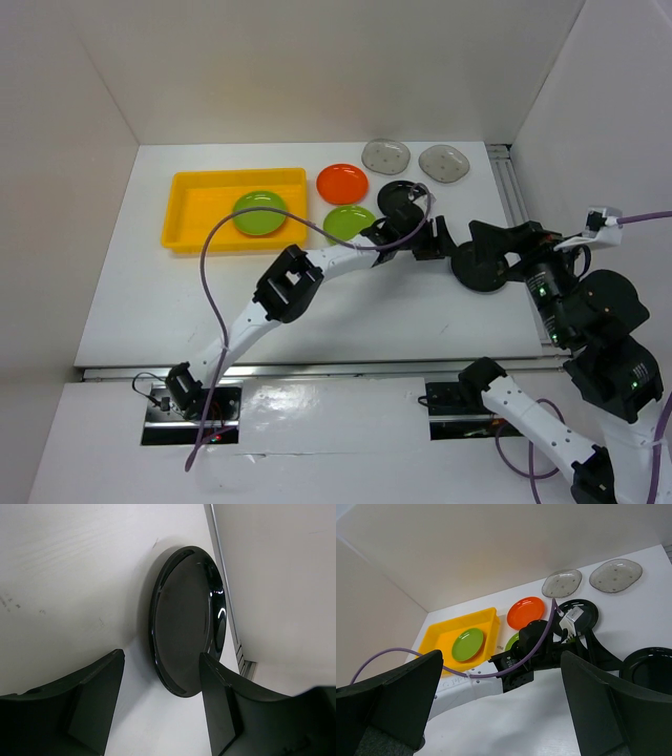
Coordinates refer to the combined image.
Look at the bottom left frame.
| measured fingertip distance to the black plate seen at column 186, row 624 (millimeters) | 75 |
